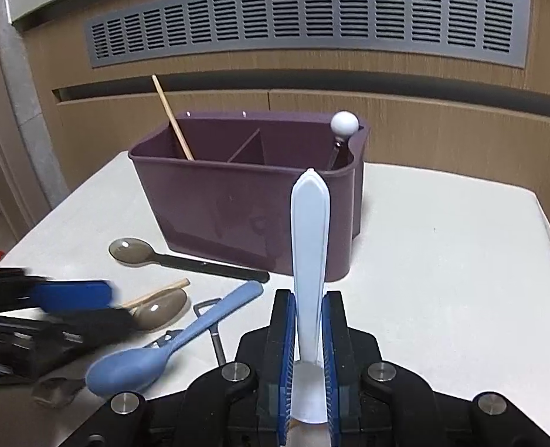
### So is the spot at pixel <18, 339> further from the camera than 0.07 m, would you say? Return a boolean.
true

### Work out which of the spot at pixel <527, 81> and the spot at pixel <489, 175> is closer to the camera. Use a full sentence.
In the depth comparison of the spot at pixel <527, 81> and the spot at pixel <489, 175>, the closer one is the spot at pixel <527, 81>.

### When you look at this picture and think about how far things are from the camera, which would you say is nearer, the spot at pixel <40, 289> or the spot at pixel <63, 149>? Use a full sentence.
Out of the spot at pixel <40, 289> and the spot at pixel <63, 149>, closest to the camera is the spot at pixel <40, 289>.

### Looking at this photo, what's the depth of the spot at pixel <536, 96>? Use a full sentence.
In camera coordinates, the spot at pixel <536, 96> has a depth of 0.293 m.

